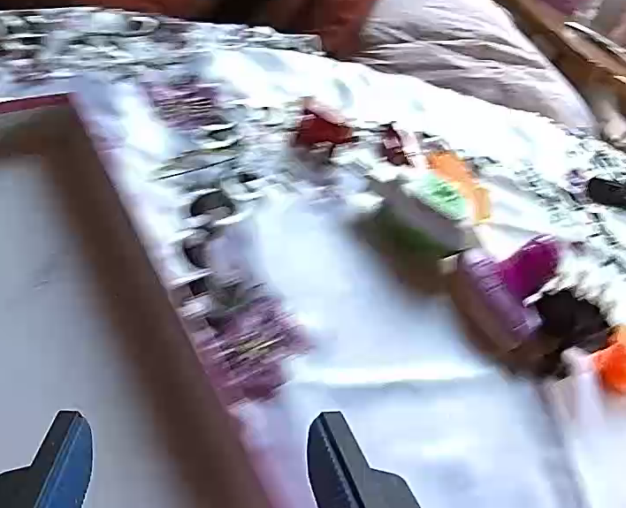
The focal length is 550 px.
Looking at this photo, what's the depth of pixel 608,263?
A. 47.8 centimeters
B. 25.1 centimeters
A
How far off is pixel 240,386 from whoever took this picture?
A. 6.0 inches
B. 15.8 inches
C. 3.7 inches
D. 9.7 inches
D
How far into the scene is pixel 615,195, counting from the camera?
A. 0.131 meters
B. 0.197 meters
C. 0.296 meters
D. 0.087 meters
C
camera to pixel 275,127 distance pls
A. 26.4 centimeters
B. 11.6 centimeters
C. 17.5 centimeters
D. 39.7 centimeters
D
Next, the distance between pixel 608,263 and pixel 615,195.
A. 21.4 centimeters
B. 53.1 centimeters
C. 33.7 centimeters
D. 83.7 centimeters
A
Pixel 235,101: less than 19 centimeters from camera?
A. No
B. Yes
A
